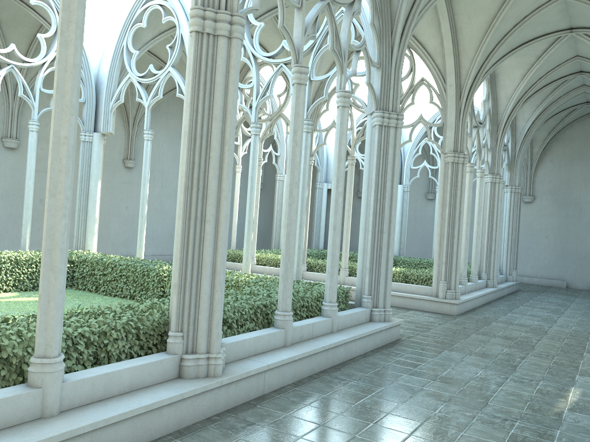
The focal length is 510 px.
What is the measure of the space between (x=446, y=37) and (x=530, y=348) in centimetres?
746

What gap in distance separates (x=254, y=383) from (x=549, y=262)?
21298mm

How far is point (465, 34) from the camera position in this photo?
12270mm

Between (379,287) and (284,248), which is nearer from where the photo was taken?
(284,248)

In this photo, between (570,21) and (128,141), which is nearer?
(570,21)

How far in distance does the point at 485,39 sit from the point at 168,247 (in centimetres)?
1501

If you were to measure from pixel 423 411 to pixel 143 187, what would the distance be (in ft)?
30.0

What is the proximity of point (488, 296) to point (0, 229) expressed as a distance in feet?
50.1

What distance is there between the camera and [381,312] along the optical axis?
9.01 m

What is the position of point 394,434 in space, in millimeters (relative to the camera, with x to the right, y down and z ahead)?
(961, 2057, 4911)

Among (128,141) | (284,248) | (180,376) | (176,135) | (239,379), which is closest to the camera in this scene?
(180,376)

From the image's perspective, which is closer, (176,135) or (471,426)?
(471,426)

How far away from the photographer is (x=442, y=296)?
12.8 metres

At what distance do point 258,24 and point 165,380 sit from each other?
27.0ft

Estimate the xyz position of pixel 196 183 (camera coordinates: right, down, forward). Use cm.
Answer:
(-99, -38, 514)

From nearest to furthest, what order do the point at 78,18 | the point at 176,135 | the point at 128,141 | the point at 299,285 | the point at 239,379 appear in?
the point at 78,18 < the point at 239,379 < the point at 299,285 < the point at 128,141 < the point at 176,135

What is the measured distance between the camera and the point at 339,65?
7826 millimetres

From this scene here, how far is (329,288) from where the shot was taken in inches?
307

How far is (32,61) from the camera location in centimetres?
1229

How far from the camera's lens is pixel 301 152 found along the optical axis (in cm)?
677

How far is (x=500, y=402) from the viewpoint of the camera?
6119mm

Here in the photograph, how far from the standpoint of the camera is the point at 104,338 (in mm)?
4927

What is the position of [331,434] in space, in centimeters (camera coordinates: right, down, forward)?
(34, 201, 482)
